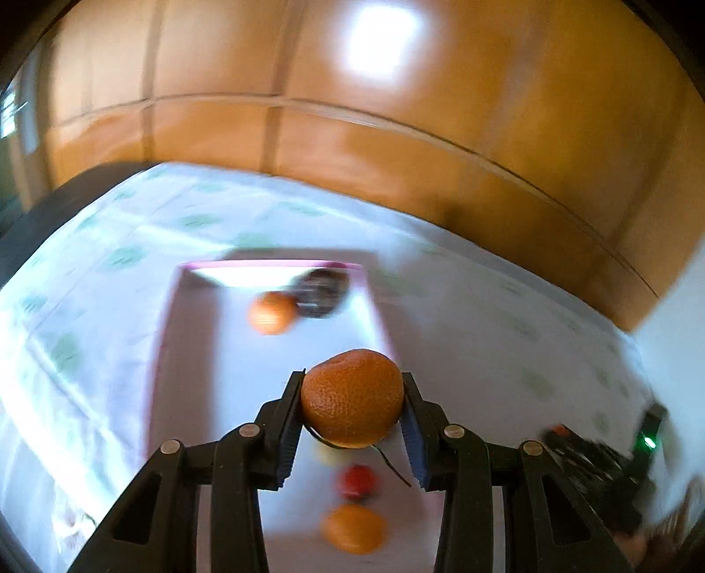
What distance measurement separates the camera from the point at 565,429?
0.22m

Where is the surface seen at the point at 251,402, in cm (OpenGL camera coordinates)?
(-7.5, -7.2, -18.6)

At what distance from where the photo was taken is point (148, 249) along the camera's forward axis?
27.0 centimetres

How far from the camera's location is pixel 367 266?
13.23 inches

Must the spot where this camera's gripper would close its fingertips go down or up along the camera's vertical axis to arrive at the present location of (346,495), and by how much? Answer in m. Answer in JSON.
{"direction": "down", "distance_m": 0.087}

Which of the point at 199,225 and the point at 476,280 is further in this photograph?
the point at 476,280

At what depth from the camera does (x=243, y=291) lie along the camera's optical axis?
258 millimetres

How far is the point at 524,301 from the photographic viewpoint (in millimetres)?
396

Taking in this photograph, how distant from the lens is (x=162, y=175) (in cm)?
41.6

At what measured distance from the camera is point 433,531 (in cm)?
14.1

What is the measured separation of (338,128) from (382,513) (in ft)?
1.74

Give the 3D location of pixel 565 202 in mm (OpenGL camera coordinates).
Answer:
(421, 205, -376)

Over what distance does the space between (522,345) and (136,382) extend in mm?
445

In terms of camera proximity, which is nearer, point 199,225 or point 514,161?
point 199,225

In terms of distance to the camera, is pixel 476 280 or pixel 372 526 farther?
pixel 476 280

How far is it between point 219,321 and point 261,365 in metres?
0.06

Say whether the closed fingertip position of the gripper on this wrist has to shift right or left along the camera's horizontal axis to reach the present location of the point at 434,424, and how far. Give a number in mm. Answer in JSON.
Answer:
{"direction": "right", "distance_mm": 27}

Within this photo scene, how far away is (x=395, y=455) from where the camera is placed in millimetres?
183

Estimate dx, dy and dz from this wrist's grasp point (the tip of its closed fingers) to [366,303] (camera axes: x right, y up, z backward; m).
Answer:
(0.016, 0.039, -0.132)

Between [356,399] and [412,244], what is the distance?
0.35 m

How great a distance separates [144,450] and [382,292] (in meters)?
0.28

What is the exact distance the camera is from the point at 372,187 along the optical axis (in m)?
0.47

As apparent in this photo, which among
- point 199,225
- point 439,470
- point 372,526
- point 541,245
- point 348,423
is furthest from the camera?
point 541,245

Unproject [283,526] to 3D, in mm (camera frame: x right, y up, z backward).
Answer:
(-44, -143, -129)

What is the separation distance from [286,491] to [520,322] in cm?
37.8

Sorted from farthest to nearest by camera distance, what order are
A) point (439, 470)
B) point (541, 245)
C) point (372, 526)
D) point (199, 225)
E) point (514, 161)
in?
point (541, 245), point (514, 161), point (199, 225), point (372, 526), point (439, 470)

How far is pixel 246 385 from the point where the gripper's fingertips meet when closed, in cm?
10.6
